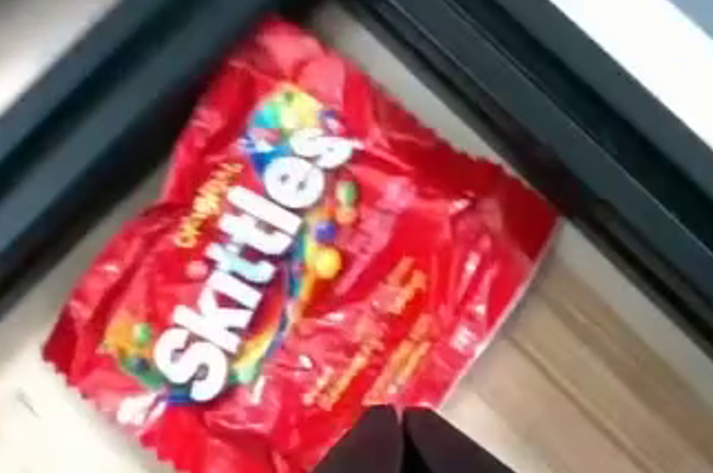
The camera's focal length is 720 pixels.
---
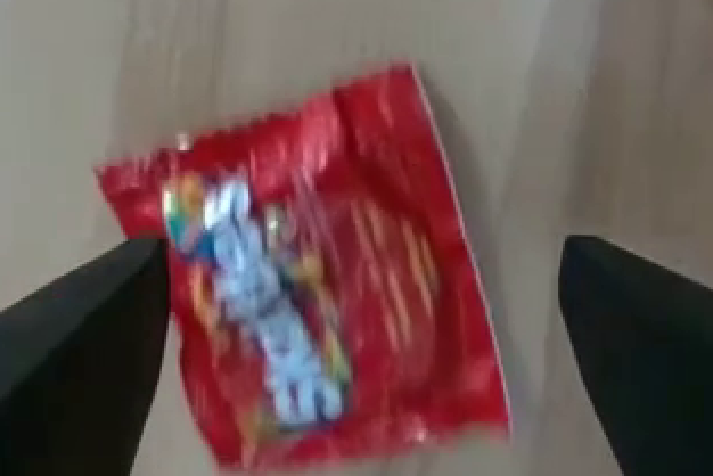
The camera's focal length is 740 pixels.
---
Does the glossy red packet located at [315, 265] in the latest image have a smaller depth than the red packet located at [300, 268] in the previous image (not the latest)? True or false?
False.
